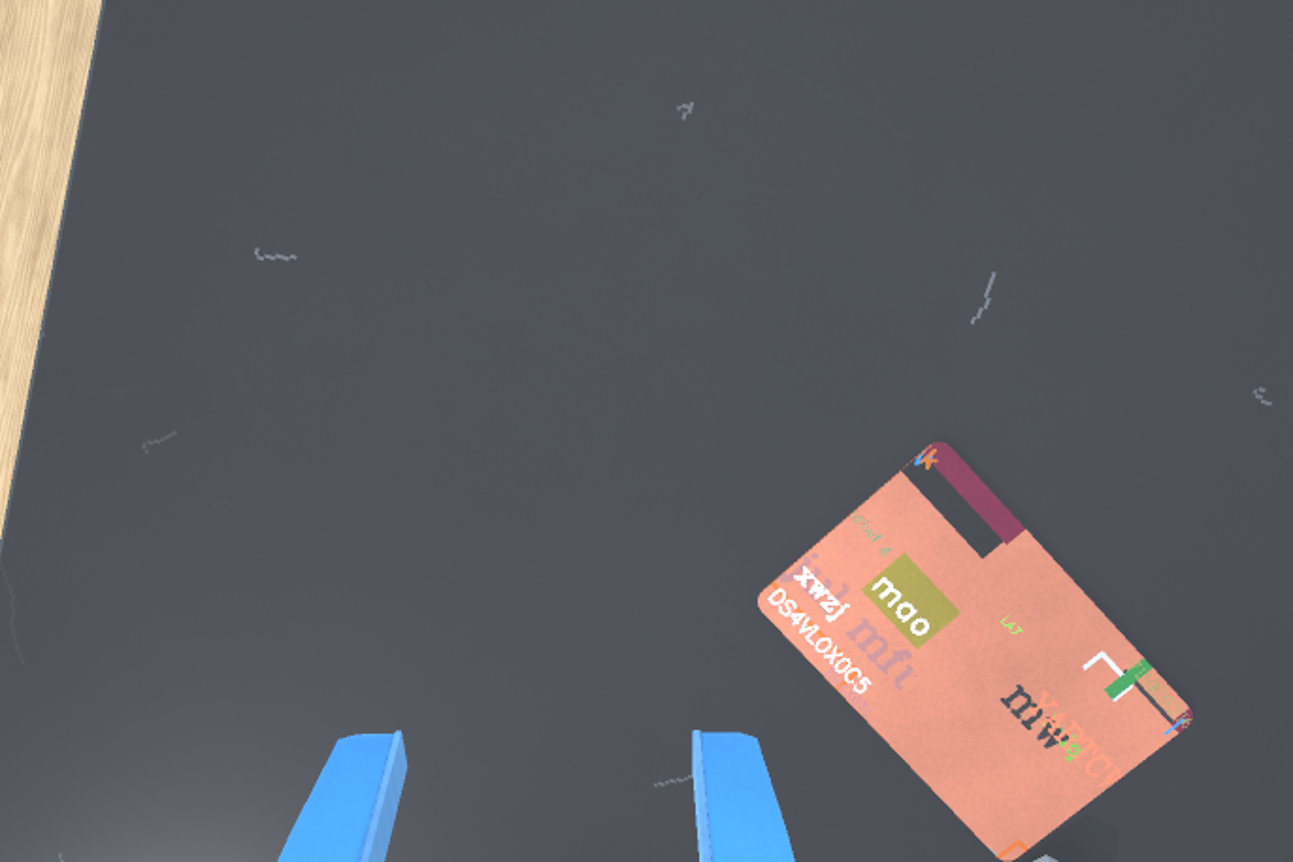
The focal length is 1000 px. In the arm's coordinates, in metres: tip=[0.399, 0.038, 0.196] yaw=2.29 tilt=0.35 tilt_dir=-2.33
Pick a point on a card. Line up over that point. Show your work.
Card: at (973, 653)
Where the gripper would land: (602, 519)
Gap right in the image ≈ 0.082 m
Gap up in the image ≈ -0.029 m
Image right, in the arm's axes = (cos(yaw), sin(yaw)) = (cos(2.29), sin(2.29)) = (-0.659, 0.752)
Image up, in the arm's axes = (-sin(yaw), cos(yaw)) = (-0.752, -0.659)
Move = gap right × image right + gap up × image up = 0.082 × (-0.659, 0.752) + (-0.029) × (-0.752, -0.659) = (-0.032, 0.081) m
Goal = tip + move = (0.399, 0.038) + (-0.032, 0.081) = (0.367, 0.119) m
Distance to move = √((-0.032)² + 0.081²) = 0.087 m
Lined up before the move (within 0.02 m)? 0.087 ≥ 0.02, so no
